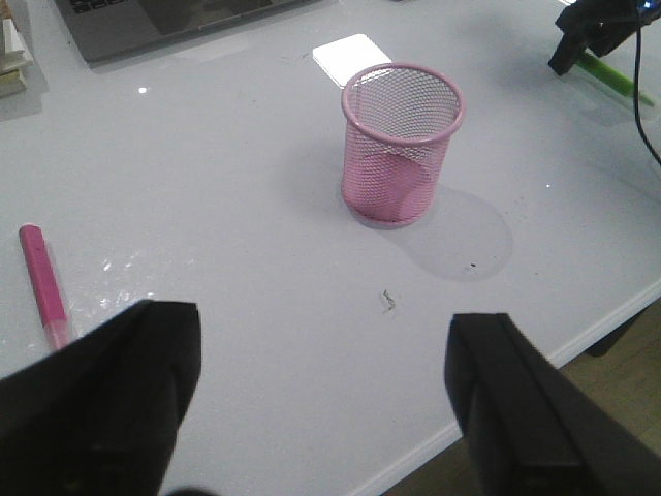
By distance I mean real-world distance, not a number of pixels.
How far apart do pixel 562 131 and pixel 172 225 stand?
1.225 feet

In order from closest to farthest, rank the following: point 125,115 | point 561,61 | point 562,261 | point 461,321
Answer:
1. point 461,321
2. point 562,261
3. point 125,115
4. point 561,61

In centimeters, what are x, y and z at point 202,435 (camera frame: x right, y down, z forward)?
(-8.1, 13.2, 32.0)

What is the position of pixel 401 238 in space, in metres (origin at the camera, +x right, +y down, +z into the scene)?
(0.057, 0.011, 0.413)

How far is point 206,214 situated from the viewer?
0.423 meters

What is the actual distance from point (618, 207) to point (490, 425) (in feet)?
1.386

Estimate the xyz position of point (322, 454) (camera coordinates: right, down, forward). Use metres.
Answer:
(-0.005, 0.142, 0.315)

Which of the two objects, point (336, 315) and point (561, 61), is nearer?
point (336, 315)

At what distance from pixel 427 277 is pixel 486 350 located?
30.1 cm

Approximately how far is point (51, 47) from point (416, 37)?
403 millimetres

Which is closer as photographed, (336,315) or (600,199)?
(336,315)

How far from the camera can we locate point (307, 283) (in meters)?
0.386

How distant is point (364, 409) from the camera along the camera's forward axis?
0.332m

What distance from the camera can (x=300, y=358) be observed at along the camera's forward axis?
35.1 centimetres

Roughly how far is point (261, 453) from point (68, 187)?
27.9cm

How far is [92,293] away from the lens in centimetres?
37.8

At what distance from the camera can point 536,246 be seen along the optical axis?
1.353 ft

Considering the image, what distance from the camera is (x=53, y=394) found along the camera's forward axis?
0.074m

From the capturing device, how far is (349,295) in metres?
0.382

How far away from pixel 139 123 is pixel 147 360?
0.442 meters

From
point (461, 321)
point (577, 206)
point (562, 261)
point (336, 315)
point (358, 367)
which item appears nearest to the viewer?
point (461, 321)

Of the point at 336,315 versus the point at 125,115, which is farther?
the point at 125,115

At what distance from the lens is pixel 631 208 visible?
0.439 metres
